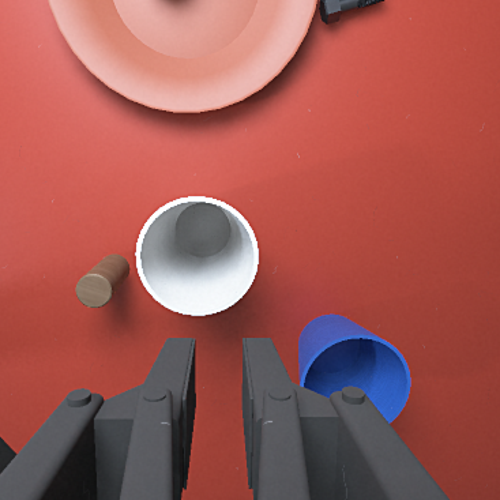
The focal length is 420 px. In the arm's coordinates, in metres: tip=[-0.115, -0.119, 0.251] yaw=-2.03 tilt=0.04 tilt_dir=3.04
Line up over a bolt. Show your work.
Bolt: at (348, 3)
Where the gripper would land: (217, 226)
Offset right in the picture ≈ 0.106 m
Offset up in the picture ≈ 0.189 m
Picture right, in the arm's axes = (cos(yaw), sin(yaw)) = (cos(-2.03), sin(-2.03)) = (-0.443, -0.896)
Picture up, in the arm's axes = (-sin(yaw), cos(yaw)) = (0.896, -0.443)
Move = offset right × picture right + offset up × picture up = 0.106 × (-0.443, -0.896) + 0.189 × (0.896, -0.443) = (0.122, -0.179) m
Target = tip + move = (-0.115, -0.119) + (0.122, -0.179) = (0.007, -0.298) m
Distance to move = √(0.122² + (-0.179)²) = 0.217 m
Already lined up (within 0.02 m)? 0.217 ≥ 0.02, so no
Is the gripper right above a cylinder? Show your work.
Cylinder: at (102, 281)
Where the gripper would land: (217, 226)
Offset right in the picture ≈ -0.088 m
Offset up in the picture ≈ -0.034 m
Picture right, in the arm's axes = (cos(yaw), sin(yaw)) = (cos(-2.03), sin(-2.03)) = (-0.443, -0.896)
Picture up, in the arm's axes = (-sin(yaw), cos(yaw)) = (0.896, -0.443)
Move = offset right × picture right + offset up × picture up = -0.088 × (-0.443, -0.896) + (-0.034) × (0.896, -0.443) = (0.009, 0.094) m
Target = tip + move = (-0.115, -0.119) + (0.009, 0.094) = (-0.106, -0.025) m
Distance to move = √(0.009² + 0.094²) = 0.094 m
Lined up (within 0.02 m)? 0.094 ≥ 0.02, so no
